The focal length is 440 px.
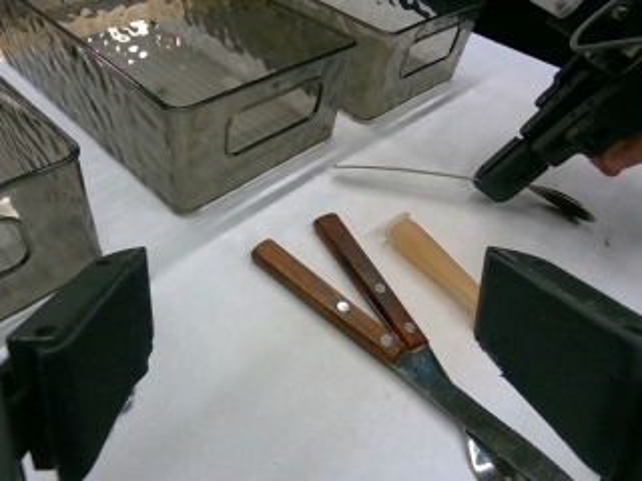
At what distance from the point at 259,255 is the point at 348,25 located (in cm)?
19.9

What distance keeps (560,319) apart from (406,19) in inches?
17.70

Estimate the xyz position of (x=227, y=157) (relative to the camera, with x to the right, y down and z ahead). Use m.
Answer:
(-0.057, -0.051, 0.261)

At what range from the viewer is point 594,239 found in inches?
12.58

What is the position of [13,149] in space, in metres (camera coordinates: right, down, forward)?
(-0.193, -0.057, 0.255)

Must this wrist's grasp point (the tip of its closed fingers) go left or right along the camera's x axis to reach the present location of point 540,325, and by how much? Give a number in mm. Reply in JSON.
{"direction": "right", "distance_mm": 41}

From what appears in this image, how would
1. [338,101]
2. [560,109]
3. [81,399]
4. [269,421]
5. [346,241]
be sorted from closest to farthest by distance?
[81,399], [269,421], [346,241], [560,109], [338,101]

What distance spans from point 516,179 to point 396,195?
0.258 feet

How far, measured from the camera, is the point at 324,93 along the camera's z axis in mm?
300

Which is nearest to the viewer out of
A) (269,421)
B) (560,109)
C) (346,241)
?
(269,421)

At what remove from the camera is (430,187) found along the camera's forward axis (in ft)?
1.078

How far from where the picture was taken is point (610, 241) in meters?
0.320

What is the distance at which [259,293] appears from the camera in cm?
23.8

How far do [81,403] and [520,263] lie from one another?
0.272 feet

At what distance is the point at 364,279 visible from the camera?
0.244 m

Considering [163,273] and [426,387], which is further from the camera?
[163,273]

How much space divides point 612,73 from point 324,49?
0.176 m

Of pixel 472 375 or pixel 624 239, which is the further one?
pixel 624 239

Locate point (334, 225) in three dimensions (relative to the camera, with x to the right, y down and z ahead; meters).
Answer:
(0.007, -0.009, 0.269)

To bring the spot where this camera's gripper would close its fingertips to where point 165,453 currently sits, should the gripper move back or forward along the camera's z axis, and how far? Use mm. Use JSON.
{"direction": "forward", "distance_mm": 61}

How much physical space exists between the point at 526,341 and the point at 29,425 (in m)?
0.087

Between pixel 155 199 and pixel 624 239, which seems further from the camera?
pixel 624 239

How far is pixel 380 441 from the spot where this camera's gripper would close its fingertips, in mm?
120

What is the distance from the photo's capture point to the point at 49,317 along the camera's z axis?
0.065 metres

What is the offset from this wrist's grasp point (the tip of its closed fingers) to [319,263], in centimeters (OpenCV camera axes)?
(0.0, 0.6, 14.6)

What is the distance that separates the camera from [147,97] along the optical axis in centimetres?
21.6

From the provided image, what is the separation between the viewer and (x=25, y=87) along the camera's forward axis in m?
0.328
